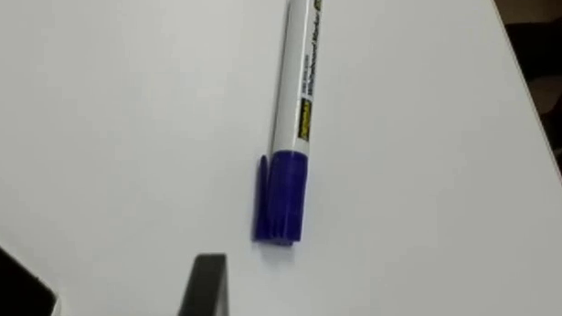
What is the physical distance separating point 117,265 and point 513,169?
0.186m

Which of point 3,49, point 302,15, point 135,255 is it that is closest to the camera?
point 135,255

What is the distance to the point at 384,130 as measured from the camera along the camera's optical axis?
1.021ft

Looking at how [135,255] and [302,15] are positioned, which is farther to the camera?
[302,15]

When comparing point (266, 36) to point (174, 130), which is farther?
point (266, 36)

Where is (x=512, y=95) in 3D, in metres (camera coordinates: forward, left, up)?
(0.332, -0.114, 0.031)

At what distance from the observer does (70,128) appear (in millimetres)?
283

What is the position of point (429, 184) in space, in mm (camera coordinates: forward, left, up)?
(305, -68, -12)

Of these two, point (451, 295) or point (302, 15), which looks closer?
point (451, 295)

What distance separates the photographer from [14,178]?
270 mm

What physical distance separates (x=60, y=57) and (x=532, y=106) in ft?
0.734

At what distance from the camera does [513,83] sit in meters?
0.336

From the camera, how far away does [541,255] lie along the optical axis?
0.302m

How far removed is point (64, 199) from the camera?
0.270 metres

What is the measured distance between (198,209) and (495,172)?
140 mm

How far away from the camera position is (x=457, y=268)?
0.291 metres

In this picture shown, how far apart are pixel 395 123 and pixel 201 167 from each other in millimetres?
93

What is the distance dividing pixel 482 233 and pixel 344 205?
0.065 m

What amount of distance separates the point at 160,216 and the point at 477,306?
0.141 meters

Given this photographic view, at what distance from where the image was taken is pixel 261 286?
0.891 ft

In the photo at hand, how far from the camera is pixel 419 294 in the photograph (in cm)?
28.3

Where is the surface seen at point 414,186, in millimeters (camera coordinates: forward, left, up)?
(303, -60, -13)

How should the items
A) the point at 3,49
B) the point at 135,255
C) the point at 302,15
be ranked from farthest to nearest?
the point at 302,15 → the point at 3,49 → the point at 135,255
